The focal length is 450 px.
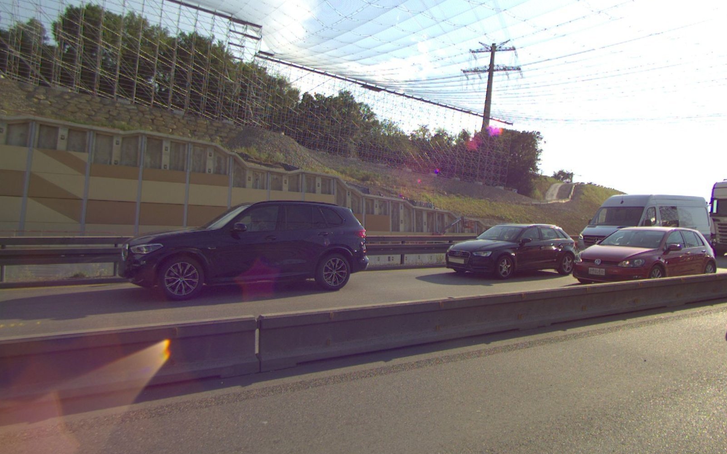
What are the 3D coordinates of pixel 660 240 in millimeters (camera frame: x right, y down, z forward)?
(6931, 294, 10535)

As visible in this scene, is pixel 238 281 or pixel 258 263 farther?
pixel 238 281

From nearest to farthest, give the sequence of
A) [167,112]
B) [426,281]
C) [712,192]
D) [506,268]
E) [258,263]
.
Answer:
[258,263] < [426,281] < [506,268] < [712,192] < [167,112]

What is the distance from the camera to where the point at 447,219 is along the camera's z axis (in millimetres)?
77079

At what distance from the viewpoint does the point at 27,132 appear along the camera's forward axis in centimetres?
4396

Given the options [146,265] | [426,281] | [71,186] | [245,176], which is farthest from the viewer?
[245,176]

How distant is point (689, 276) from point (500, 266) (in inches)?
157

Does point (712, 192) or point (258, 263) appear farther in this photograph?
point (712, 192)

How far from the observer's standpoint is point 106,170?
47.2 m

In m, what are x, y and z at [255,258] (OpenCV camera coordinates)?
(-2.01, 0.57, 8.29)

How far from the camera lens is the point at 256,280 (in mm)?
9788

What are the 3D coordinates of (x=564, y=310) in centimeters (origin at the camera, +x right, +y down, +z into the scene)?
(301, 120, 677)

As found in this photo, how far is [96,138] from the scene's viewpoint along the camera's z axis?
47736mm

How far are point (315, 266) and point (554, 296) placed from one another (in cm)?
449

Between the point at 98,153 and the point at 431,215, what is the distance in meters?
48.0

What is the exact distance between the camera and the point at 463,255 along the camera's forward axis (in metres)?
11.8

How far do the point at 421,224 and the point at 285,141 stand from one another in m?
26.4

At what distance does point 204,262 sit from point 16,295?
10.1 ft

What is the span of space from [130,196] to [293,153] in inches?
1194

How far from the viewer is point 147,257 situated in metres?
7.44

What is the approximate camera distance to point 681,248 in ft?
35.5

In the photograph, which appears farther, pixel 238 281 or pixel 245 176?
pixel 245 176

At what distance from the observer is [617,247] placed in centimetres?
1044
